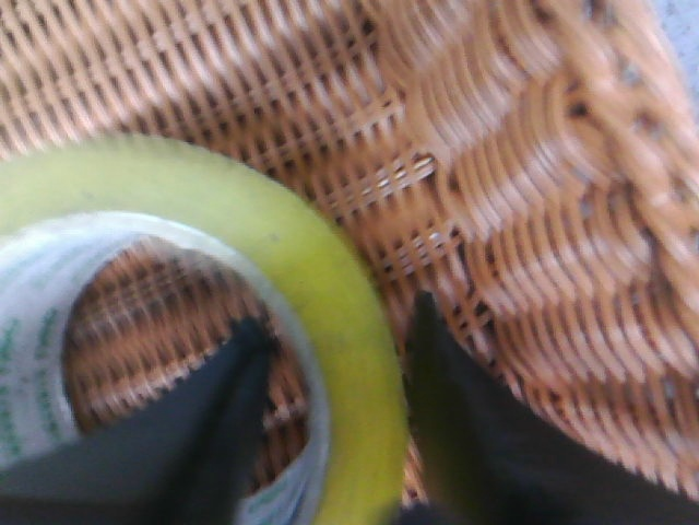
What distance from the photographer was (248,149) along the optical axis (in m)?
0.153

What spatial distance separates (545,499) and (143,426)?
0.186 ft

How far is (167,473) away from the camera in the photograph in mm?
69

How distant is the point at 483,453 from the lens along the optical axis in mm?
81

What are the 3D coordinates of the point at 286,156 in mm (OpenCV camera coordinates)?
(-18, -23, 151)

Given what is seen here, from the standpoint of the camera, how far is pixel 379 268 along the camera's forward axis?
0.488ft

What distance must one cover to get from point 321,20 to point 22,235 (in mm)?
92

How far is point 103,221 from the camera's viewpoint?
10.9cm

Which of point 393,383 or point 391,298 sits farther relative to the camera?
point 391,298

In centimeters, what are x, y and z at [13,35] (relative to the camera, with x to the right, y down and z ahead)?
(-10.0, -6.0, 16.1)

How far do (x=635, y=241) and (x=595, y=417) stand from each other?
49 millimetres

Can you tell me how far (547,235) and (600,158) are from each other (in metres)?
0.024

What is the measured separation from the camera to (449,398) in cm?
10.2

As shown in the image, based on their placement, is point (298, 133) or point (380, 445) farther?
point (298, 133)

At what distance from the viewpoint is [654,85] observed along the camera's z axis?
0.093 m

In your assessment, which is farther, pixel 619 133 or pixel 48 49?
pixel 48 49

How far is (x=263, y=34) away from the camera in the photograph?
0.151 m

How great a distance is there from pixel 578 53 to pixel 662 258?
1.56 inches

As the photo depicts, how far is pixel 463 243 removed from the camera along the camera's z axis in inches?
5.65

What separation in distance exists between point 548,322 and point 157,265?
0.107m

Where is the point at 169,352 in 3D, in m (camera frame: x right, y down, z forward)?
(-0.053, 0.033, 0.157)
